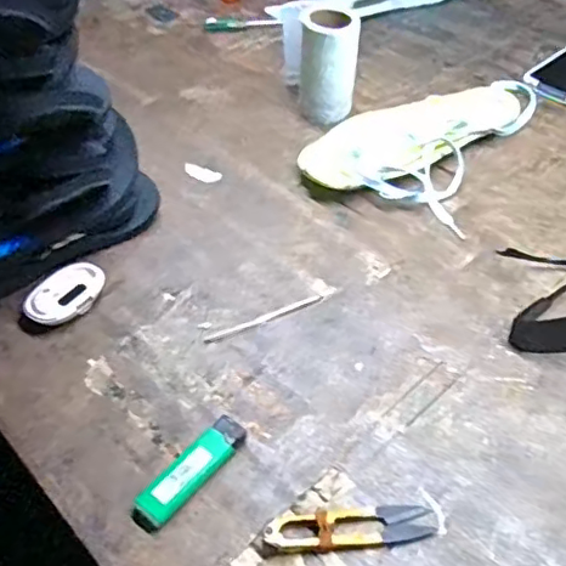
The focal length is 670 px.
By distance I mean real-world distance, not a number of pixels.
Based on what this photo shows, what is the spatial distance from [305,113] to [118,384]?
34.9 centimetres

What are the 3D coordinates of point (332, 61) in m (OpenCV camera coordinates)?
(0.047, -0.211, 0.641)

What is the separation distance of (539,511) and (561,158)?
365 mm

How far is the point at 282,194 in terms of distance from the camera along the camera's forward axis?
61.5cm

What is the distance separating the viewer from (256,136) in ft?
2.213

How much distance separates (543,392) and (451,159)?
0.247 meters

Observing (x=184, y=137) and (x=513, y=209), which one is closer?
(x=513, y=209)

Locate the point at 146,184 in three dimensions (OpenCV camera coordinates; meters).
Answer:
(-0.114, -0.082, 0.563)

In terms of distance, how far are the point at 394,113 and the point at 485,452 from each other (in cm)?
35.7

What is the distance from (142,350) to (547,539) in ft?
0.976

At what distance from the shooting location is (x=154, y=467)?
43.4 centimetres

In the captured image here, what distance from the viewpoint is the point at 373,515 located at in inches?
16.05

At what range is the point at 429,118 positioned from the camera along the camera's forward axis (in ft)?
2.159

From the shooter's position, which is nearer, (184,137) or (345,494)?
(345,494)

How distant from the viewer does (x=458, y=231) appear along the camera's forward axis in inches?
22.79

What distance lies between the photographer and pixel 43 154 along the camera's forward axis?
0.482 m

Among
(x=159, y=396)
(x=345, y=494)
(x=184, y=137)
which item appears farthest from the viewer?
(x=184, y=137)

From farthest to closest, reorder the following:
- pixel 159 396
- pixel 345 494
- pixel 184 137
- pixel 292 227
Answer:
pixel 184 137, pixel 292 227, pixel 159 396, pixel 345 494

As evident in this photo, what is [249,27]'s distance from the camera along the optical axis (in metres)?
0.810

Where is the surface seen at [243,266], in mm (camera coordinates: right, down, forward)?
(-32, -13, 553)

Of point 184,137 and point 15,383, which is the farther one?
point 184,137

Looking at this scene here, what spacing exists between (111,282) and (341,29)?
0.316 m

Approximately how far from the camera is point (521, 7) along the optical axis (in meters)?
0.844
